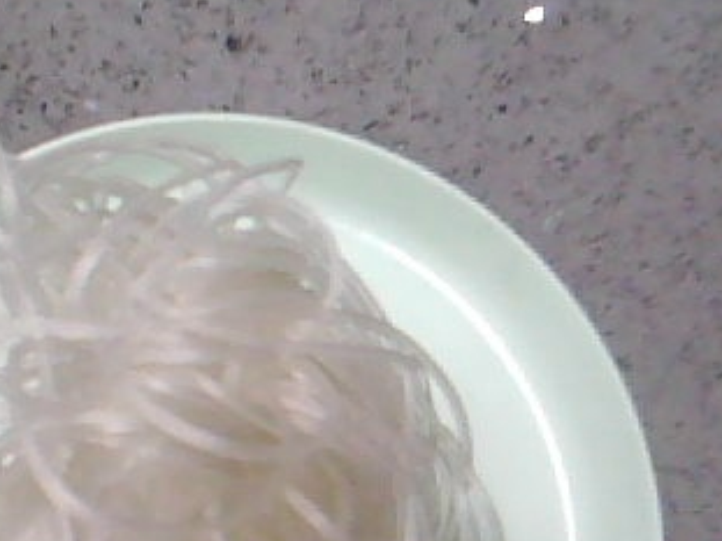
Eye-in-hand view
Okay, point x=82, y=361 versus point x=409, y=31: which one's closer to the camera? point x=82, y=361
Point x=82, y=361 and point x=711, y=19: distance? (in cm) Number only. 20.1
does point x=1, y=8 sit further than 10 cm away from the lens yes
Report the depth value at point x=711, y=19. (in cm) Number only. 32.1
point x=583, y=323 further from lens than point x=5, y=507 yes
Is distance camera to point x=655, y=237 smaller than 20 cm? no
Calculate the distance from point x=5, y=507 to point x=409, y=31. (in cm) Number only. 16.4
